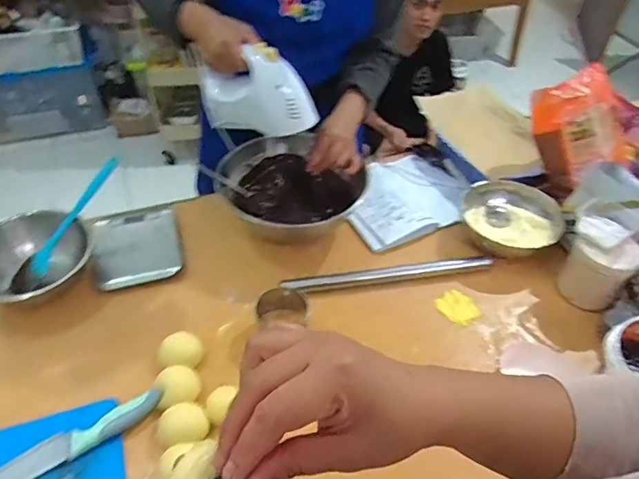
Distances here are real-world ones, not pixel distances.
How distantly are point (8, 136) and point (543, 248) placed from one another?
8.044 ft

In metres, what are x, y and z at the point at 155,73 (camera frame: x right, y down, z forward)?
(-0.708, -0.716, 2.121)

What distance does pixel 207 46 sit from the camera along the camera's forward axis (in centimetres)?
75.4

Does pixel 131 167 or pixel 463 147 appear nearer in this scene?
pixel 463 147

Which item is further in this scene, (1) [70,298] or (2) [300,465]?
(1) [70,298]

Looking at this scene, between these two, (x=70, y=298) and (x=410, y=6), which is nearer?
(x=70, y=298)

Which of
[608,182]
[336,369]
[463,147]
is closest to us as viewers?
[336,369]

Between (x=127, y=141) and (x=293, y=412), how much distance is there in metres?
2.440

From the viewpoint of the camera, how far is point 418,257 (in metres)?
0.868

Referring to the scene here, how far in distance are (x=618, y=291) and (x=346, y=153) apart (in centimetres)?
47.8

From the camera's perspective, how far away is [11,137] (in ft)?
7.691

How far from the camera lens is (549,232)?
829 millimetres

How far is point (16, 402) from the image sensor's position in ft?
2.116

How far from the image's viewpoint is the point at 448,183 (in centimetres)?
96.3

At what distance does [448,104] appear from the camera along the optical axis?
1037 millimetres

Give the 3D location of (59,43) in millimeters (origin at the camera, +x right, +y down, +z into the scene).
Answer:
(-1121, -845, 2122)

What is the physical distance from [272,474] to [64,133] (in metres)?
2.569

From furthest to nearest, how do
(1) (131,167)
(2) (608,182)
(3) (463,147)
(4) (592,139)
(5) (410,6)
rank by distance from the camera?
(1) (131,167), (5) (410,6), (3) (463,147), (4) (592,139), (2) (608,182)

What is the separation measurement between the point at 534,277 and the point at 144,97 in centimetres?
233.4

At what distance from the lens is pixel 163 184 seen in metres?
2.274

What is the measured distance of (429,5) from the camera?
1.731 metres

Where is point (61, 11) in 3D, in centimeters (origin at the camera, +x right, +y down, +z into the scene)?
(-108.0, -95.7, 206.0)

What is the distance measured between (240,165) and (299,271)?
0.837 ft
